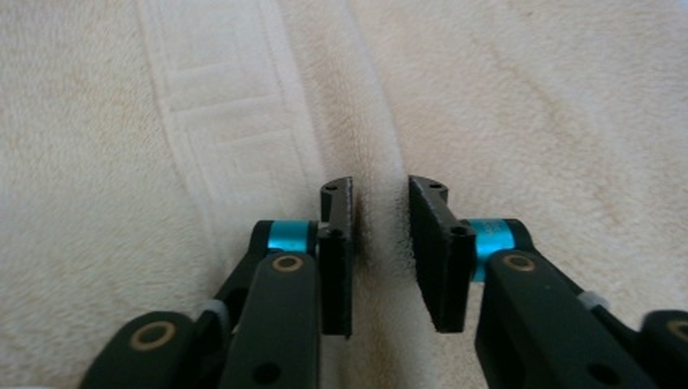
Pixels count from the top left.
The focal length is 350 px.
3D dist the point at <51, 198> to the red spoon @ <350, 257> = Not in this picture.
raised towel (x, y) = <526, 104>
